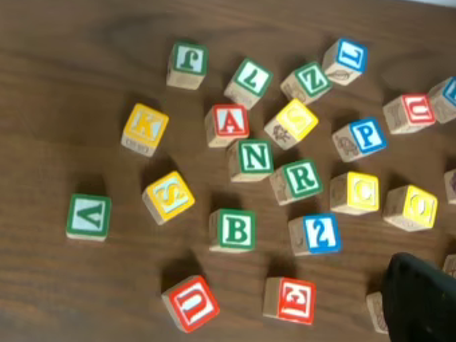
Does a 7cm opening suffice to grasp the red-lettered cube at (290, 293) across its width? yes
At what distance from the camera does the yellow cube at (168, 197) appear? 34.3cm
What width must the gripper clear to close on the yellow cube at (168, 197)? 3.5cm
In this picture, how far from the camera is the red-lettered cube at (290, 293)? 33.5cm
